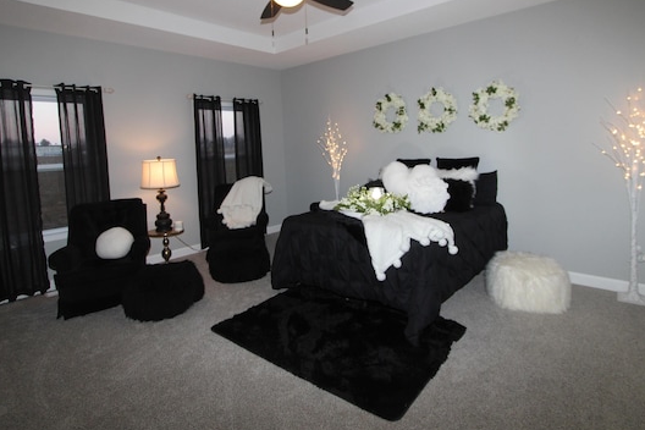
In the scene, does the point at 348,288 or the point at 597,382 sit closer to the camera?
the point at 597,382

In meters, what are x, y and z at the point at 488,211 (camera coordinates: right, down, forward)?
(1.67, -0.04, 3.77)

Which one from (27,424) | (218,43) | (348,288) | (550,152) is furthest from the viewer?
(218,43)

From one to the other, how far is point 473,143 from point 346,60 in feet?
7.48

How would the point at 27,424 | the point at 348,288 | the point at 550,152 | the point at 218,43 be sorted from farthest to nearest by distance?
the point at 218,43 → the point at 550,152 → the point at 348,288 → the point at 27,424

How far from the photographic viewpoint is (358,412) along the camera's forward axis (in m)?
2.11

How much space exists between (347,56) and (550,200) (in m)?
3.30

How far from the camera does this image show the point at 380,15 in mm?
3982

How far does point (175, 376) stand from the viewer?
2476 millimetres

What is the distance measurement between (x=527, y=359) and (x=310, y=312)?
1.64m

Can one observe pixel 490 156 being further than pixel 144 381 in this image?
Yes

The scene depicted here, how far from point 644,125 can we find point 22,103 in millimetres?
5918

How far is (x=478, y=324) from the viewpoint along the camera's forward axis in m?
3.03

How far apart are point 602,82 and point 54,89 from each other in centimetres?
554

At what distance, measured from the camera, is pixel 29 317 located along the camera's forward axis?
3.41 metres

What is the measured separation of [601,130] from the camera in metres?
3.50

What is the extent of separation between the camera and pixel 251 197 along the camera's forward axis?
4.63m

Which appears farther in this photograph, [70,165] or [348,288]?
[70,165]

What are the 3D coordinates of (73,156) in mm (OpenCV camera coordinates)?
(-2778, -654, 4113)

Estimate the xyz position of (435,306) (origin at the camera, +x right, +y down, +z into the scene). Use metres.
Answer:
(0.83, 0.66, 2.77)

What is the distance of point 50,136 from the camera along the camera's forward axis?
401cm

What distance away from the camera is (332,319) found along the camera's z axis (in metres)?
3.12

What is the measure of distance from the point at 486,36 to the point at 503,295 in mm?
2793
